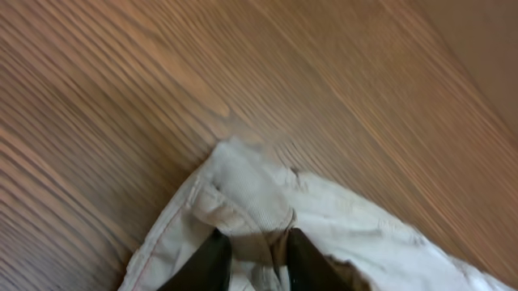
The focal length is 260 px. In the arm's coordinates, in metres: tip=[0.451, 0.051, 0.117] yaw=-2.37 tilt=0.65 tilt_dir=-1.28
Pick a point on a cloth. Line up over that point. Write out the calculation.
Cloth: pixel (378, 247)
Going straight down, the gripper lands at: (207, 204)
Offset right in the image ≈ 0.153 m
Offset up in the image ≈ -0.042 m
Image right, in the arm's axes = (cos(yaw), sin(yaw)) = (cos(-2.37), sin(-2.37)) = (-0.717, -0.697)
Image up, in the arm's axes = (-sin(yaw), cos(yaw)) = (0.697, -0.717)
Move = offset right × image right + offset up × image up = 0.153 × (-0.717, -0.697) + (-0.042) × (0.697, -0.717) = (-0.139, -0.077) m
Target = tip + move = (0.451, 0.051) + (-0.139, -0.077) = (0.312, -0.026) m
Length of the move = √((-0.139)² + (-0.077)²) = 0.159 m
Lined up before the move (within 0.02 m)? 0.159 ≥ 0.02, so no
